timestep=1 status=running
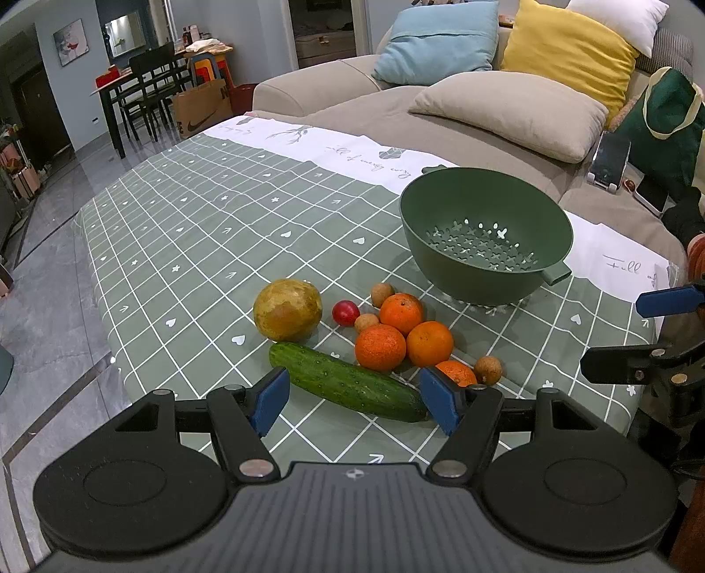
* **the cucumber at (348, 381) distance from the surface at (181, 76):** 333 centimeters
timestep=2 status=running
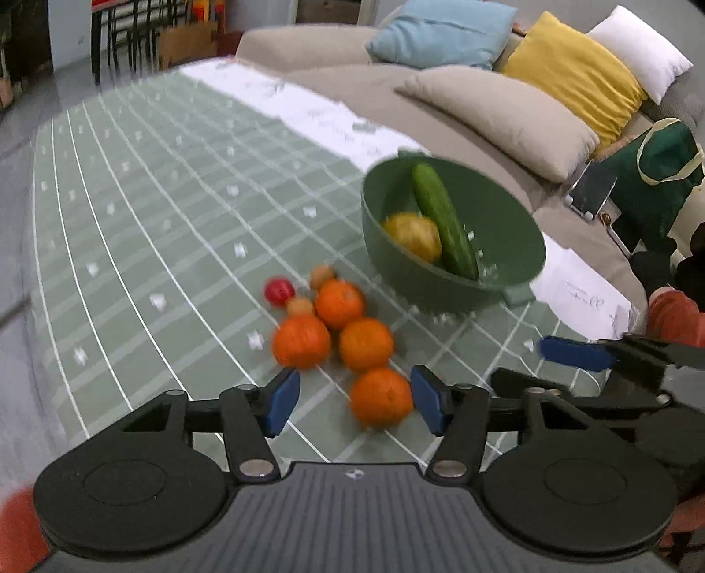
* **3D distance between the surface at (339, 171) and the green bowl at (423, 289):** 25 centimeters
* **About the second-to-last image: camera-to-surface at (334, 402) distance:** 27 centimeters
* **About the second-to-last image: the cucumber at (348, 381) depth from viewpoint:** 26 centimeters
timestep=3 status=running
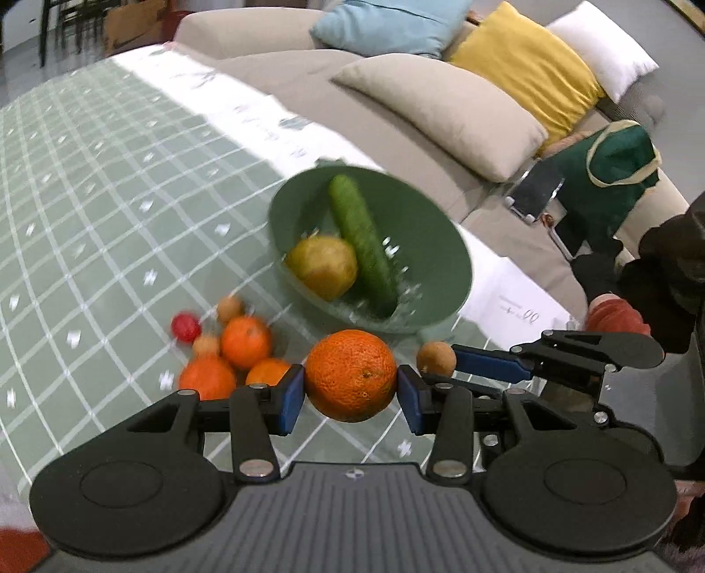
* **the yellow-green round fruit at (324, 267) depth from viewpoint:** 27 centimeters
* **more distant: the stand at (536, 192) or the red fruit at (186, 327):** the stand
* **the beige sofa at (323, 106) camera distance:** 56 centimeters
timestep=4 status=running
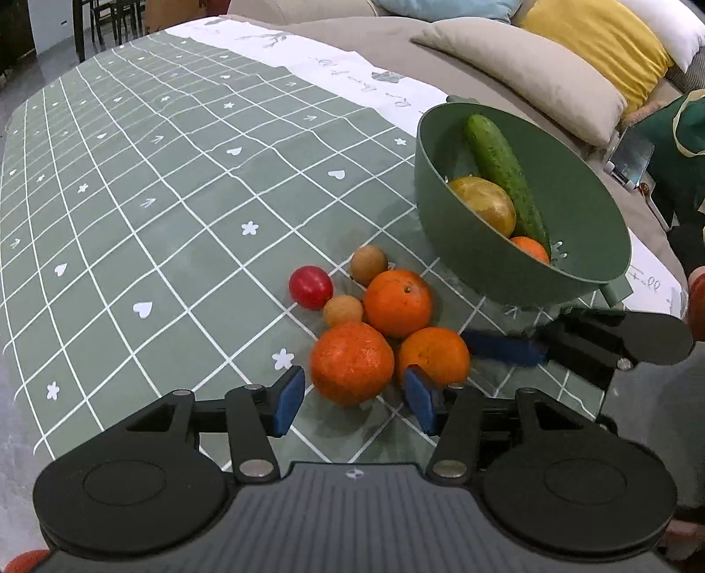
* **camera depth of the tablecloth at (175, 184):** 25 centimeters
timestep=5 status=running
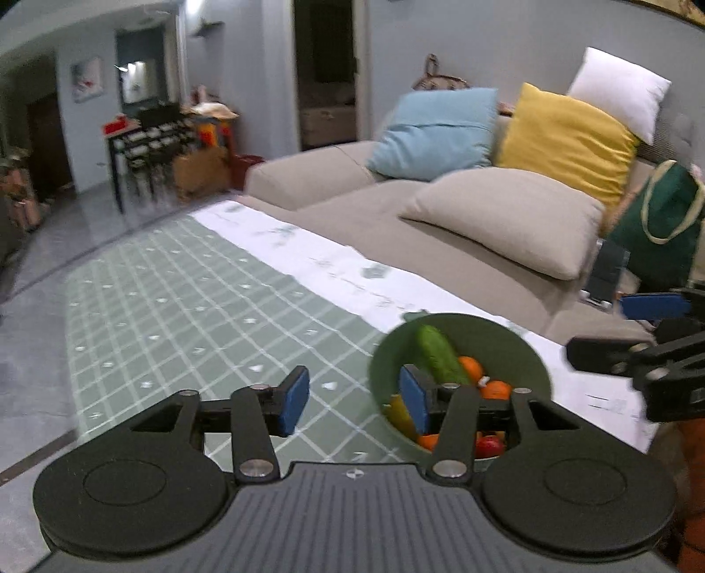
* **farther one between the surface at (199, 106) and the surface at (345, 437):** the surface at (199, 106)
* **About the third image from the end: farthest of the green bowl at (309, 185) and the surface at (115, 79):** the surface at (115, 79)
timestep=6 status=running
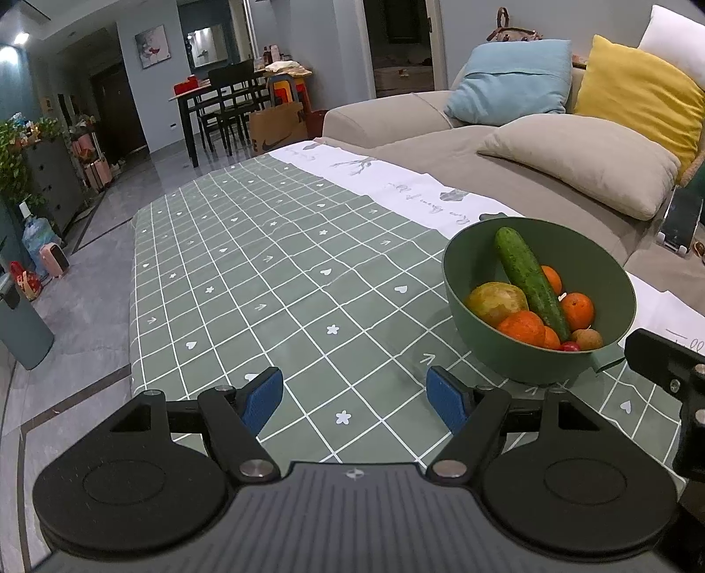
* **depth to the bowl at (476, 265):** 35 centimeters
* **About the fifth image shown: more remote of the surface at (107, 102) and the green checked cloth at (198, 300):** the surface at (107, 102)
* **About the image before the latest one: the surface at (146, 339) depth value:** 47 centimeters
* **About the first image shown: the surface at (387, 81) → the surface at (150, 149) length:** 227 centimeters
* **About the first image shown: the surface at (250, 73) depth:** 219 centimeters
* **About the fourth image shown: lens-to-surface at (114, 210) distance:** 23 centimeters
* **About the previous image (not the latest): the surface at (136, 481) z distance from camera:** 5 centimeters
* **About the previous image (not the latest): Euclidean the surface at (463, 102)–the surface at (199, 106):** 236 centimeters
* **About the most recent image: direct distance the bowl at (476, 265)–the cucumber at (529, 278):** 7 centimeters
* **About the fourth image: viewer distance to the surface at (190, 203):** 24 centimeters
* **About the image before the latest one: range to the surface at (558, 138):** 75 centimeters
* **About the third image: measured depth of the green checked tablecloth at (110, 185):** 32 centimeters
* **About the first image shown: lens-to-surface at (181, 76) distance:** 227 centimeters
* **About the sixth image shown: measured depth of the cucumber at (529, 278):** 29 centimeters
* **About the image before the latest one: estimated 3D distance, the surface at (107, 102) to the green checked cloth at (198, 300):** 466 centimeters
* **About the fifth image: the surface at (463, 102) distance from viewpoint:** 98 centimeters
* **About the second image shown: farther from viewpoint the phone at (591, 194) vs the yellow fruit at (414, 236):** the phone
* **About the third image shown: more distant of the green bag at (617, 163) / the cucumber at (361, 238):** the green bag
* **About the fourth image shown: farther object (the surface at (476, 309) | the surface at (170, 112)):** the surface at (170, 112)
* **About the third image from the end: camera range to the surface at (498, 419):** 9 centimeters
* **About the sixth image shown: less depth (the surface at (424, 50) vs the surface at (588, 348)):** the surface at (588, 348)
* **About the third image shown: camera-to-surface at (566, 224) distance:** 59 centimeters
